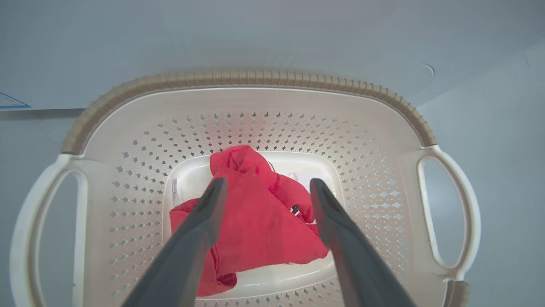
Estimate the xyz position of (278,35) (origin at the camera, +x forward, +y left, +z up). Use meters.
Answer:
(0.176, -0.005, 0.112)

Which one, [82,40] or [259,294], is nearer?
[82,40]

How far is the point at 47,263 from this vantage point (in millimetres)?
209

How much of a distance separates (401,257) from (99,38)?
0.959 feet

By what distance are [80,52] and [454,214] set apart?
0.537 metres

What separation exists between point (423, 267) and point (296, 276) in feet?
0.417

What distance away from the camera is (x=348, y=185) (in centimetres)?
22.8

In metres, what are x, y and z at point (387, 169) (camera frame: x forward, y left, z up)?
(0.183, -0.102, -0.004)

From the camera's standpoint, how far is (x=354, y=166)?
0.713 ft

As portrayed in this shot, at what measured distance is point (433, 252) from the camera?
0.485 ft

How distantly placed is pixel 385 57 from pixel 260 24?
0.512ft

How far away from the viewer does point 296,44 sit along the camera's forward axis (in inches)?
7.54

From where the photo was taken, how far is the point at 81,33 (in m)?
0.141

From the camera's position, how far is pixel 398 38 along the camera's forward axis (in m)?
0.204

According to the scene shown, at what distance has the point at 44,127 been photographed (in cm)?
23.2

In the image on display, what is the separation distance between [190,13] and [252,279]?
252 mm

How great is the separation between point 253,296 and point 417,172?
0.193 m

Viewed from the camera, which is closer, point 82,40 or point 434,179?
point 82,40

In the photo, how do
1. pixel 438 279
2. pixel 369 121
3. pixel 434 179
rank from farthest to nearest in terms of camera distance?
pixel 434 179, pixel 369 121, pixel 438 279

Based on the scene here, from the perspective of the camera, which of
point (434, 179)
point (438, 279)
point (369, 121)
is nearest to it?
point (438, 279)

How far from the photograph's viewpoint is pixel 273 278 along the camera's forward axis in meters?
0.231

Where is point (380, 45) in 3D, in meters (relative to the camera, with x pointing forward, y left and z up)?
(0.211, -0.112, 0.124)

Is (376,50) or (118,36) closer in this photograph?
(118,36)
